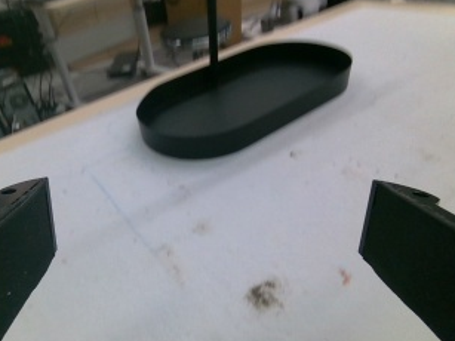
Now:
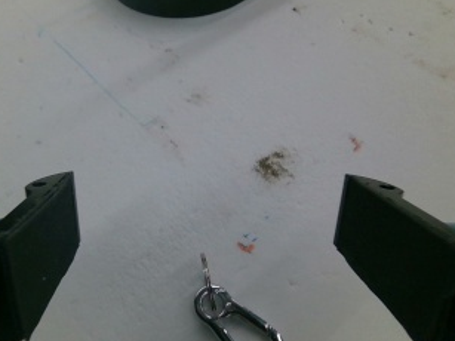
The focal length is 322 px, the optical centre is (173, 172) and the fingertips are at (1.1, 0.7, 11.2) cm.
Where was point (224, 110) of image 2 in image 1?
[224, 240]
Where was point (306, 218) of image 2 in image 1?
out of view
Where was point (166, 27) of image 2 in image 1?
[183, 167]
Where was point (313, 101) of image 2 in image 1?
[305, 234]
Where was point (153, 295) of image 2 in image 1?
out of view
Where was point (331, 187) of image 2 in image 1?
[319, 320]
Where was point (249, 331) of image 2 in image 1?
out of view
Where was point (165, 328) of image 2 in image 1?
out of view
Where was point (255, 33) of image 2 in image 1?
[256, 173]
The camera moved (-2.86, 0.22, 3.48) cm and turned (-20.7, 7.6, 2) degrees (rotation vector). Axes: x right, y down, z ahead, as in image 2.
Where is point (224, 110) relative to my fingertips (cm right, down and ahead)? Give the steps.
Same point in image 1: (224, 240)
Lens distortion: small
Corrected for the turn = (224, 240) rotated by (20.7, -7.6, -2) degrees = (180, 121)
Disparity in x = 180 - 224 = -44 px
Pixels from centre = 180 - 173 = 7 px
Depth = (focal length × move right - pixels from centre × move ahead) / disparity = (322 × (-2.86) - 7 × 3.48) / (-44) = (-920.92 - 24.36) / (-44) = -945.28 / (-44) = 21.5 cm
Right of the camera = (x - centre x) × depth / focal length = (224 - 173) × 21.5 / 322 = 3.4 cm
Down from the camera = (y - centre y) × depth / focal length = (110 - 172) × 21.5 / 322 = -4.1 cm
From the fingertips = (right, down, depth) - fingertips = (3.4, -4.1, 21.5) - (1.1, 0.7, 11.2) = (2.3, -4.8, 10.3) cm
Between the fingers? no
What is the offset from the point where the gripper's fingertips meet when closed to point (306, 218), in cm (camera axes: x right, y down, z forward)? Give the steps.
Same point in image 1: out of view, so can't triangulate
Estimated depth ≈ 17.5 cm
Right of the camera = (x - centre x) × depth / focal length = (306 - 173) × 17.5 / 322 = 7.2 cm
Down from the camera = (y - centre y) × depth / focal length = (218 - 172) × 17.5 / 322 = 2.5 cm
From the fingertips = (right, down, depth) - fingertips = (7.2, 2.5, 17.5) - (1.1, 0.7, 11.2) = (6.1, 1.8, 6.3) cm
Between the fingers? no
